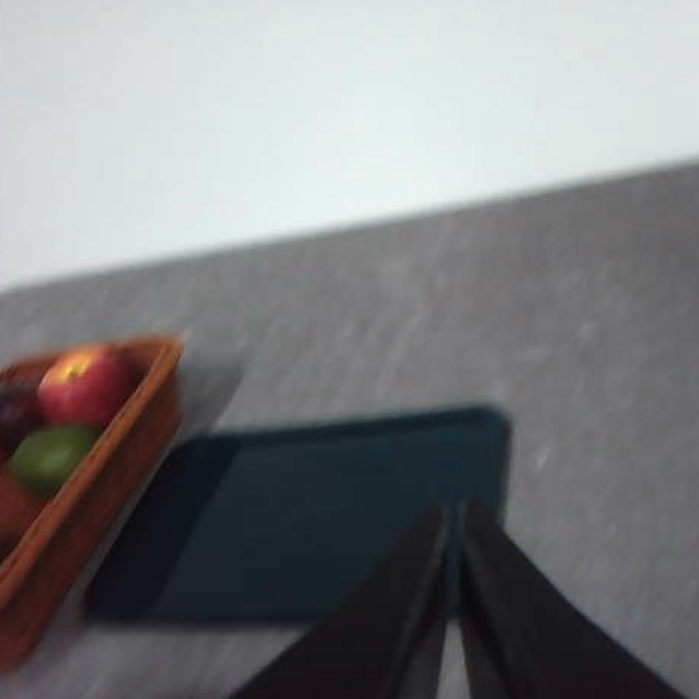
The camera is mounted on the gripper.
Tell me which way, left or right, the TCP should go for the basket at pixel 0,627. left
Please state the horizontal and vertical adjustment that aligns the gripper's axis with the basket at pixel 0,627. left 0.253 m and down 0.206 m
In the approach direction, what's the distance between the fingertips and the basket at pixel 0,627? 0.199 m
